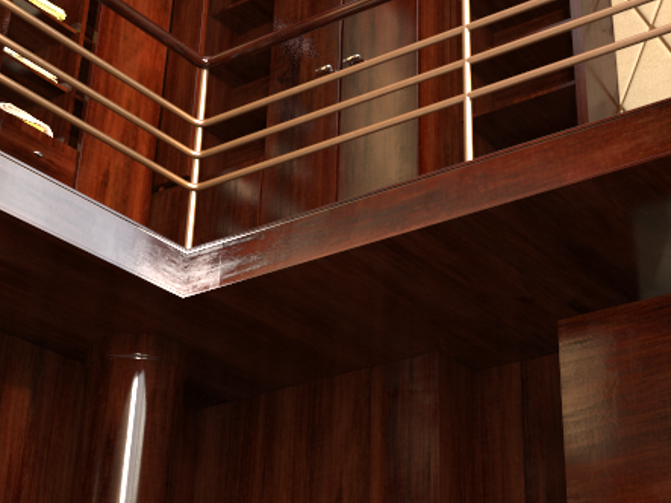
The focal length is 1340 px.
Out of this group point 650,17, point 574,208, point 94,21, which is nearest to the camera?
point 574,208

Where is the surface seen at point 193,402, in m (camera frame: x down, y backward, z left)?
(0.54, -5.03, 0.51)

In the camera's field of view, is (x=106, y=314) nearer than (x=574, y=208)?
No

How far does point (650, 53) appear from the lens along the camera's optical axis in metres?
4.72

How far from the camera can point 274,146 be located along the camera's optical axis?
16.7 ft

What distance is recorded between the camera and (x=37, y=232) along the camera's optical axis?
3.77 metres

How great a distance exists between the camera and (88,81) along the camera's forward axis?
526cm

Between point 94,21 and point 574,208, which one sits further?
point 94,21

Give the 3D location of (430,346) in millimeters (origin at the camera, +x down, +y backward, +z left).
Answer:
(313, -4486, -318)

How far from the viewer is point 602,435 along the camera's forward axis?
12.1 feet

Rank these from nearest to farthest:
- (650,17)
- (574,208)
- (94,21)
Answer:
1. (574,208)
2. (650,17)
3. (94,21)

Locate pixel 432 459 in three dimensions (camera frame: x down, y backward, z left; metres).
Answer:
(0.67, -4.38, -0.31)

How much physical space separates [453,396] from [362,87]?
1.19m

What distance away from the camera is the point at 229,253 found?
162 inches

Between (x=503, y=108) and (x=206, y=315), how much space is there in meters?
1.31

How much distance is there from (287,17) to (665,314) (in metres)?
2.26

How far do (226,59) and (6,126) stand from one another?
88 cm

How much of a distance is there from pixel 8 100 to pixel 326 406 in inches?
69.9

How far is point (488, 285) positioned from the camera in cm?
403

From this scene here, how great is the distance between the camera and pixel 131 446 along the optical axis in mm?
4290

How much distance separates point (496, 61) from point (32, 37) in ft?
6.07

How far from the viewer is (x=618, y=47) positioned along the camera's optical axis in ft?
11.7

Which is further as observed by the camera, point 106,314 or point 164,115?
point 164,115
